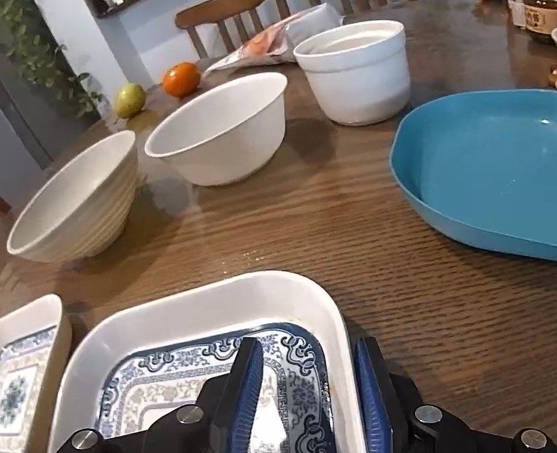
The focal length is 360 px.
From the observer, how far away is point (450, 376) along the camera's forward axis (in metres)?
0.104

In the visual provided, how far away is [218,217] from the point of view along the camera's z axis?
0.227 metres

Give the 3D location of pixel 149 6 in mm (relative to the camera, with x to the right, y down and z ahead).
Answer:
(-563, -941, 1245)

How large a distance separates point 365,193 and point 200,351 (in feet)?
0.386

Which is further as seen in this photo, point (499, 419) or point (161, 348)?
point (161, 348)

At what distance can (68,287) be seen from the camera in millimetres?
247

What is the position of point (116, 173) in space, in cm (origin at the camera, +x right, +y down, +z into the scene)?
(-10.8, -3.6, 21.9)

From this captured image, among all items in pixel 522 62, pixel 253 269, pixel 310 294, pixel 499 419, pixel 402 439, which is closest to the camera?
pixel 402 439

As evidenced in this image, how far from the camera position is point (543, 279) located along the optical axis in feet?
0.367

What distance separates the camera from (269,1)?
3.853ft

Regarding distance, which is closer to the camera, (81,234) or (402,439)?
(402,439)

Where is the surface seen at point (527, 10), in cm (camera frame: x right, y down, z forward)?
(25.1, -23.6, 25.7)

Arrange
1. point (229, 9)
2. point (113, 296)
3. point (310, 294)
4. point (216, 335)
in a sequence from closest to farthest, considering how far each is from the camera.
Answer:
point (310, 294), point (216, 335), point (113, 296), point (229, 9)

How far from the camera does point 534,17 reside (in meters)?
0.252

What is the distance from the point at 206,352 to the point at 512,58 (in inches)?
13.85

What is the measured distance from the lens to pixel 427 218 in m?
0.133

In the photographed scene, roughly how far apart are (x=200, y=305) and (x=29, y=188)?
686 mm

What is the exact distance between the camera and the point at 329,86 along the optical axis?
225mm

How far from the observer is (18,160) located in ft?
3.659

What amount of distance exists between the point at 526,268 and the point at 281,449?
11.8 centimetres

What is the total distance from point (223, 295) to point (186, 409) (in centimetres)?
7.4

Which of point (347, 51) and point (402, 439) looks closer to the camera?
point (402, 439)
